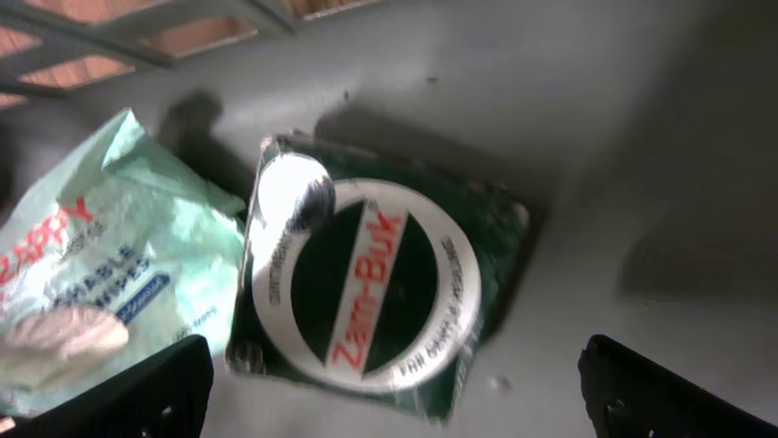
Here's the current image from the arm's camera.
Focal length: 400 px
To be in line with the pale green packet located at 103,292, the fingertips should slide 0.08 m to the left.
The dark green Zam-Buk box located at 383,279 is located 0.02 m from the end effector's fingertips.
